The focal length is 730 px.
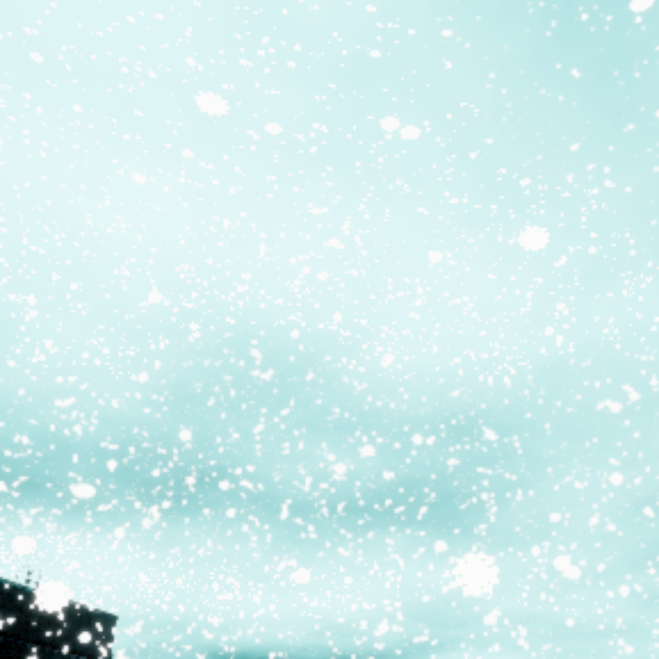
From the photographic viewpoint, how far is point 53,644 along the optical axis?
36.7 meters

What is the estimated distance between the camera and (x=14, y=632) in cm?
3529

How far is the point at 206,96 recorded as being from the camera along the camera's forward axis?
14.0ft

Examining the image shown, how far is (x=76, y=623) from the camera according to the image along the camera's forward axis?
38.1 metres
